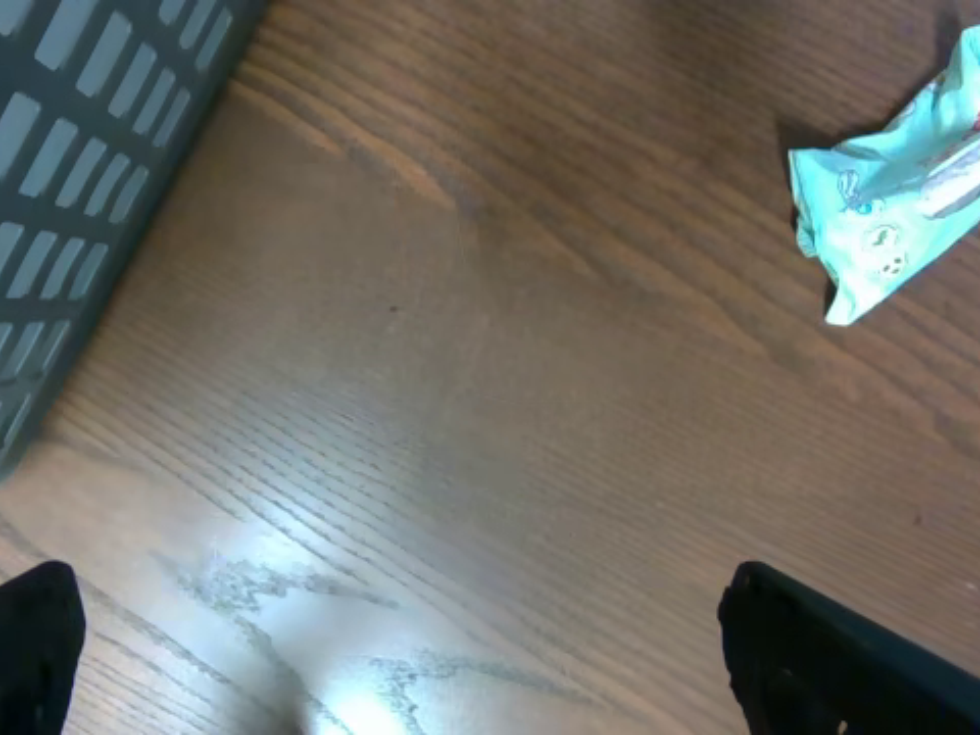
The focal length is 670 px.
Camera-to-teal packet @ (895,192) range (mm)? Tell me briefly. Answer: 265 mm, roughly.
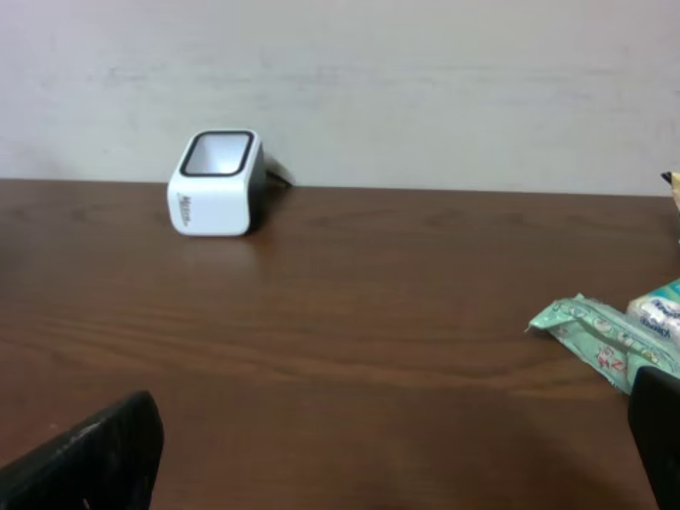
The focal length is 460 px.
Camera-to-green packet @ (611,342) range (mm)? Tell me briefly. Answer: 301 mm, roughly.
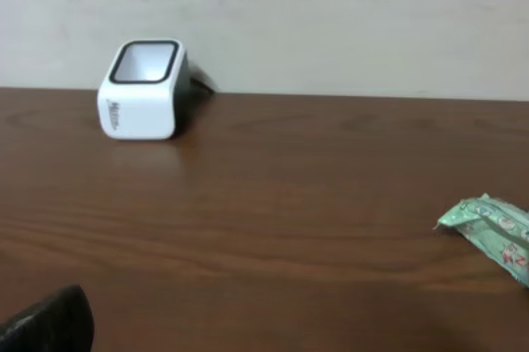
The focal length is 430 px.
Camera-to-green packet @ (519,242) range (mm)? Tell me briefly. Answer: 299 mm, roughly.
